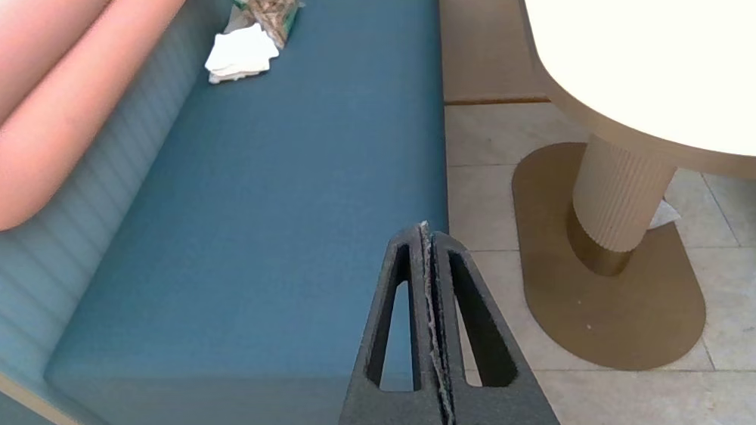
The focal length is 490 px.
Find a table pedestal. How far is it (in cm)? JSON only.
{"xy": [613, 295], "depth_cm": 106.2}
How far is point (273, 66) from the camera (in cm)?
96.6
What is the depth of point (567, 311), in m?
1.048
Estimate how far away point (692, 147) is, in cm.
31.3
